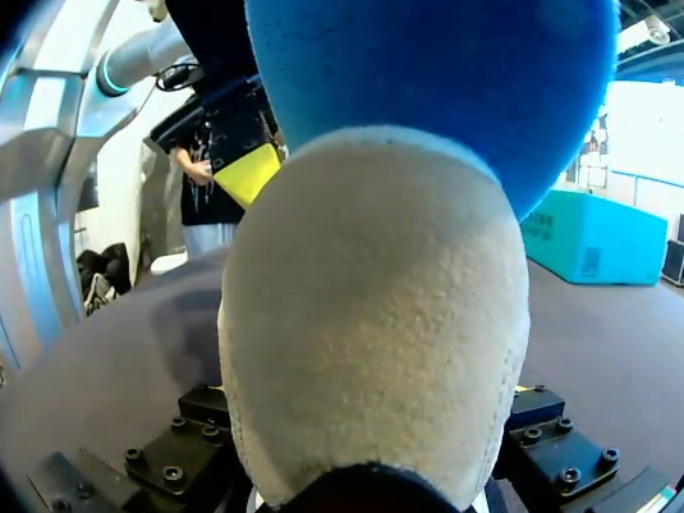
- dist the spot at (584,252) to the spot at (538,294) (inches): 4.9
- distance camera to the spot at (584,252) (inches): 10.9
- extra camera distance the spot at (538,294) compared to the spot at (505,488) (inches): 7.8
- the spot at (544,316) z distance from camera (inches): 8.5
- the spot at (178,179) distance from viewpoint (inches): 90.7
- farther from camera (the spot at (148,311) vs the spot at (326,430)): spot at (148,311)
